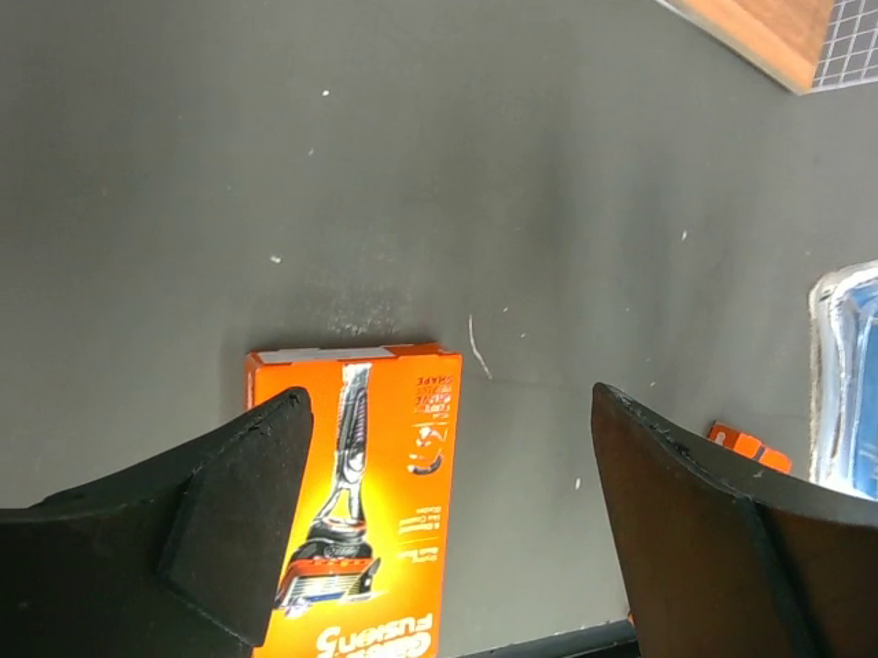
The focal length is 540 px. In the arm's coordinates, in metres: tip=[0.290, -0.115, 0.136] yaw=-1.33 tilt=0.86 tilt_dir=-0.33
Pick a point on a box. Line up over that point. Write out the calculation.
Box: pixel (364, 562)
Going straight down, the gripper lands at: (316, 332)
Offset right in the picture ≈ 0.013 m
Offset up in the picture ≈ -0.114 m
Picture right, in the arm's axes = (cos(yaw), sin(yaw)) = (cos(-1.33), sin(-1.33)) = (0.238, -0.971)
Picture up, in the arm's axes = (-sin(yaw), cos(yaw)) = (0.971, 0.238)
Move = offset right * picture right + offset up * picture up = 0.013 * (0.238, -0.971) + (-0.114) * (0.971, 0.238) = (-0.108, -0.040) m
Target = tip + move = (0.290, -0.115) + (-0.108, -0.040) = (0.182, -0.155) m
Length of the move = sqrt((-0.108)^2 + (-0.040)^2) = 0.115 m
Lined up before the move (within 0.02 m)? 0.115 >= 0.02, so no
